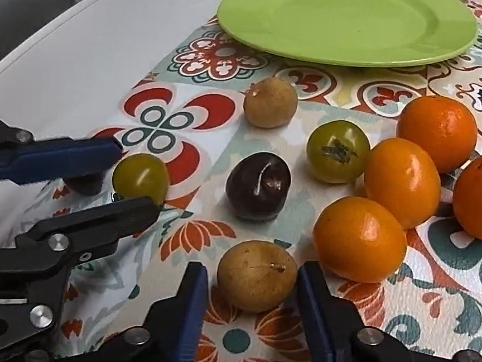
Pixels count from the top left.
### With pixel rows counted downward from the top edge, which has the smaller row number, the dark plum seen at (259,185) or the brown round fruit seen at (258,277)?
the dark plum

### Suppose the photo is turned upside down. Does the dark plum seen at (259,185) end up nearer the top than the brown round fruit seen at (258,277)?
no

